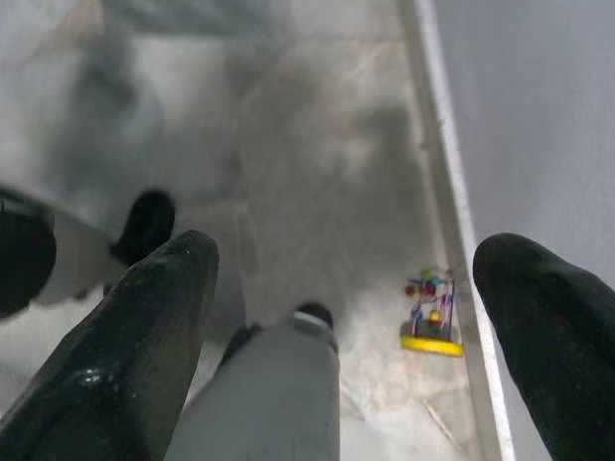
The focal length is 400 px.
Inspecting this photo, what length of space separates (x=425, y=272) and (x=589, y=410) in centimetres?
55.6

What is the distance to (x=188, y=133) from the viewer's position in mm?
643

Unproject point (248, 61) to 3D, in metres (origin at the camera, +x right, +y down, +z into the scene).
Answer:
(-0.094, -0.271, 0.643)

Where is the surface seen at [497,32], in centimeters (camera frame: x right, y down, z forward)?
(18.3, -19.1, 38.5)

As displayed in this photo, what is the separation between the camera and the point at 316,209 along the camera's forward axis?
2.049 feet

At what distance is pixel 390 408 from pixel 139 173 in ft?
1.744

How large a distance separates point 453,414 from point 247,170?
1.576ft

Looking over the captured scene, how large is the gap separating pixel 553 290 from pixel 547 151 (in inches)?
12.78

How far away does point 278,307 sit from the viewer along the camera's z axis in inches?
24.50

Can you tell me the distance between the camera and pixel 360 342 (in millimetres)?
610

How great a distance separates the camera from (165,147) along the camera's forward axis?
0.643m

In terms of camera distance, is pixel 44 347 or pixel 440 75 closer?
pixel 440 75

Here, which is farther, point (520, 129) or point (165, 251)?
point (520, 129)

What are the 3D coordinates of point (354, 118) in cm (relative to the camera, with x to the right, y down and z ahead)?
(7.2, -17.4, 62.7)

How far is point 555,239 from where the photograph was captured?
35.7 centimetres

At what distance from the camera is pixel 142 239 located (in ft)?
1.979

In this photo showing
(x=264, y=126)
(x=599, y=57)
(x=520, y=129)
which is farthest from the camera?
(x=264, y=126)

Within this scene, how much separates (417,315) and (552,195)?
0.976ft

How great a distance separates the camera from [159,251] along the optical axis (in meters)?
0.086

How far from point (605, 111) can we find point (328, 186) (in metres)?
0.393

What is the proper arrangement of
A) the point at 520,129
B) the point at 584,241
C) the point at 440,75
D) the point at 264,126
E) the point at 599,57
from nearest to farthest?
the point at 599,57, the point at 584,241, the point at 520,129, the point at 440,75, the point at 264,126

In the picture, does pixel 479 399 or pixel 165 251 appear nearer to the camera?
pixel 165 251

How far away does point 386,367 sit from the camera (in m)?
0.606
